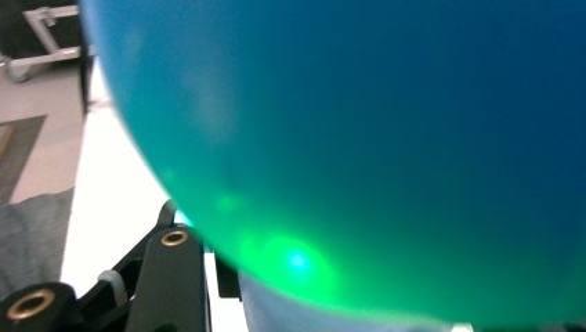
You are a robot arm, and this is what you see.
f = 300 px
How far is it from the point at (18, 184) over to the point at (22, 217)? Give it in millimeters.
About 1077 mm, straight-line.
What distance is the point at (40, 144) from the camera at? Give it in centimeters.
Estimated at 128.9 cm.
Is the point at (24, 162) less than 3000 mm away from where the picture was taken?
yes
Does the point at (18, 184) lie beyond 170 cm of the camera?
no
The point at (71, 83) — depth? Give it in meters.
Its depth is about 1.627 m.
